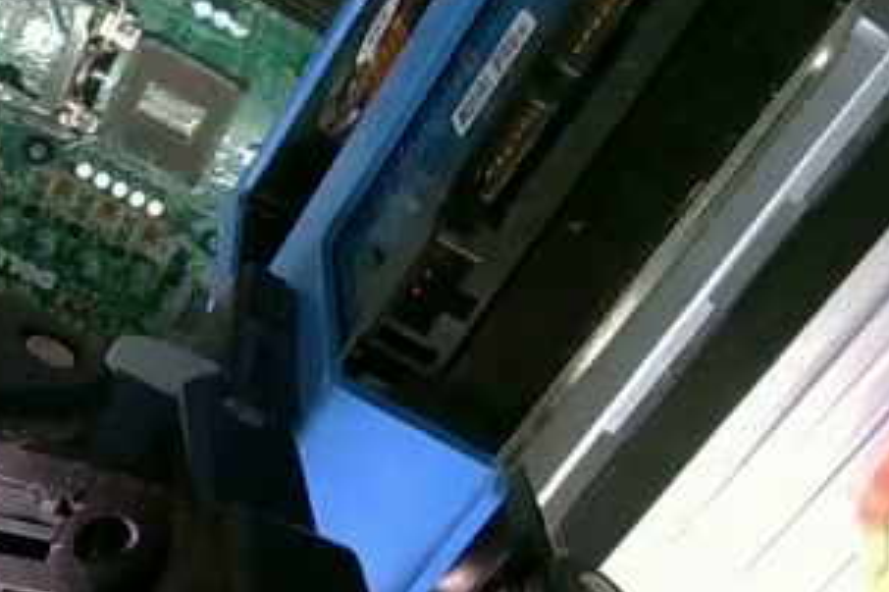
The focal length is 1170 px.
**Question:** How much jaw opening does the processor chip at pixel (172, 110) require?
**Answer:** 42 mm

